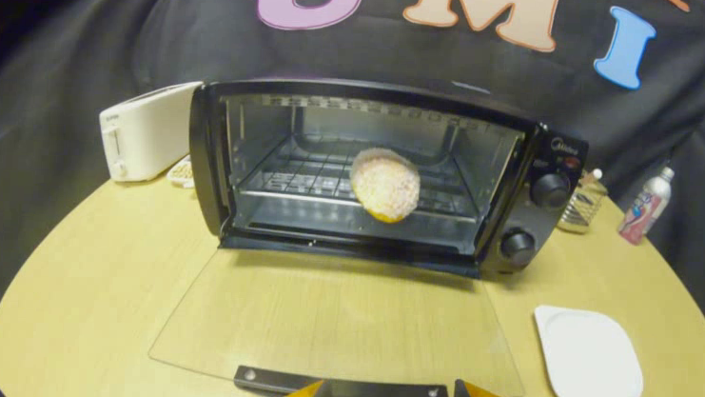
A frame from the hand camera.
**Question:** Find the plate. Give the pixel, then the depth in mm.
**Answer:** 589,357, 187 millimetres

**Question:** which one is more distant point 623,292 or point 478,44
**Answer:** Farther: point 478,44

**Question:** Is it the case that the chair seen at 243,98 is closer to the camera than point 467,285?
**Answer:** The camera can't see the chair from here.

